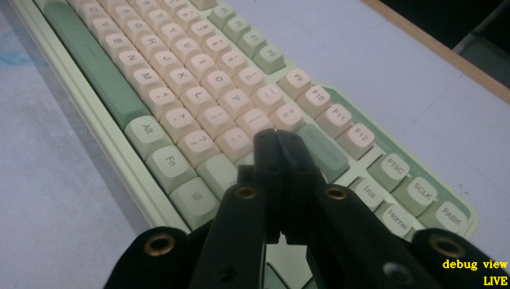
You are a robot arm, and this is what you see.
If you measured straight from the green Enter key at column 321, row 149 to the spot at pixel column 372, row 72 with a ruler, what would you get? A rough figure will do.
17 centimeters

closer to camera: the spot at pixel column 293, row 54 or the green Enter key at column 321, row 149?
the green Enter key at column 321, row 149

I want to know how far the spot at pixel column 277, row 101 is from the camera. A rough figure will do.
17 centimeters

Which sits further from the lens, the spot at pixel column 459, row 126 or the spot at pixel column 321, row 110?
the spot at pixel column 459, row 126

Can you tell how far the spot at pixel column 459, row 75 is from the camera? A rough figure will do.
32 centimeters

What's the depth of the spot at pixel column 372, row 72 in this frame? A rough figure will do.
28 centimeters

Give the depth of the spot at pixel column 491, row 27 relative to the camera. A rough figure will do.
120 centimeters

